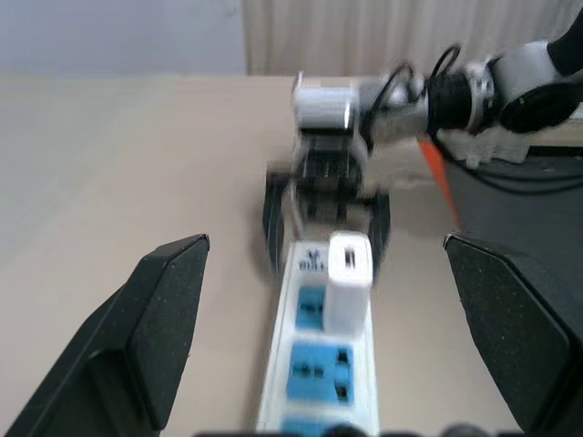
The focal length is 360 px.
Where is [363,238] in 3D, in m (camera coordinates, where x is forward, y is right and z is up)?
(0.185, 0.037, -0.010)

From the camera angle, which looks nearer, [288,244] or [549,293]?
[549,293]

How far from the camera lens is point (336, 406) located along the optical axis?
0.163m

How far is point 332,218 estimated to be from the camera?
30.3 cm

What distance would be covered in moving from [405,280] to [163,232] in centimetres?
21.0

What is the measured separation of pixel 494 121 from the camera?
326mm

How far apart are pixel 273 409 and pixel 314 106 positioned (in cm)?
18.5

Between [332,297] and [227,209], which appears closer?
[332,297]

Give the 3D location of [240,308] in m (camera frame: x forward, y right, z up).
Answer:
(0.255, -0.037, -0.062)

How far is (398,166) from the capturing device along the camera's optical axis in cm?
40.7

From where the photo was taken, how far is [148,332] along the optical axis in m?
0.065

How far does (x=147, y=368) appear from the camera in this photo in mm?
64

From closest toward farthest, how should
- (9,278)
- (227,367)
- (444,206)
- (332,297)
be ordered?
(332,297) < (227,367) < (9,278) < (444,206)

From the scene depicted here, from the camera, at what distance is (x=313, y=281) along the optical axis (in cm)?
21.6

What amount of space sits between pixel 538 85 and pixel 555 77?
0.013 m

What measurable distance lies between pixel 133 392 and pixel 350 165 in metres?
0.235

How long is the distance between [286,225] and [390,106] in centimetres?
14.3

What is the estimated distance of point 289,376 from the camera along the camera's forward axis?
0.173 m

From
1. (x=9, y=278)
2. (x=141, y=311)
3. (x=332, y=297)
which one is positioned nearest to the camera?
(x=141, y=311)

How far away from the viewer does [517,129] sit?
1.047ft

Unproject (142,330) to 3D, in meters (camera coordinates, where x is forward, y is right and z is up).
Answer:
(0.063, -0.026, -0.020)

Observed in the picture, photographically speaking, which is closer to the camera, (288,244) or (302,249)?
(302,249)

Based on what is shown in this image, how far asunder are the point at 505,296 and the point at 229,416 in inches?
6.76
